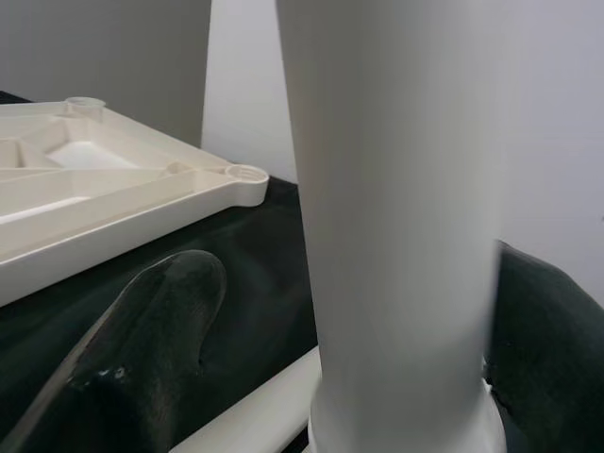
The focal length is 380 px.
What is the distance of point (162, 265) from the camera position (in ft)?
0.27

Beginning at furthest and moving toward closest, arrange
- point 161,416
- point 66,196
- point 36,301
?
point 66,196
point 36,301
point 161,416

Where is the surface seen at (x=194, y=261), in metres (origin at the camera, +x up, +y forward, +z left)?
(-0.009, 0.087, 0.024)

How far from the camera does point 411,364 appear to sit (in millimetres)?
71

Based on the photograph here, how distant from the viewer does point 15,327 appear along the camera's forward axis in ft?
0.79

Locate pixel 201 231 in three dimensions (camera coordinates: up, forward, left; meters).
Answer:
(-0.011, 0.388, 0.101)

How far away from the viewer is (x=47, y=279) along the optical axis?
10.96 inches

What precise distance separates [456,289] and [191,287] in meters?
0.05

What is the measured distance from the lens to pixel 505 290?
0.241 ft

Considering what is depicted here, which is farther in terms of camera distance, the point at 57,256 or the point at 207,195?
the point at 207,195

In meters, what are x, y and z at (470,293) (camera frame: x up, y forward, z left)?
(-0.012, 0.066, -0.029)

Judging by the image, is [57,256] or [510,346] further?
[57,256]

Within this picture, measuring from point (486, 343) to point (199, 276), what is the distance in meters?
0.06

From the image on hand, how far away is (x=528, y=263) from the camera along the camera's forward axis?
0.241ft

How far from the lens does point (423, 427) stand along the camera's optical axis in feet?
0.24

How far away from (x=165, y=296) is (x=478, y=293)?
5.5cm

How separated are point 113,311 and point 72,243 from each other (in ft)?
0.88

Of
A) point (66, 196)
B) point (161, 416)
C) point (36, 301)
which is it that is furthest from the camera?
point (66, 196)

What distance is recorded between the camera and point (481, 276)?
2.66 inches

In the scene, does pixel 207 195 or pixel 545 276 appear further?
pixel 207 195

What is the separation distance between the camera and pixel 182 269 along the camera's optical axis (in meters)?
0.08
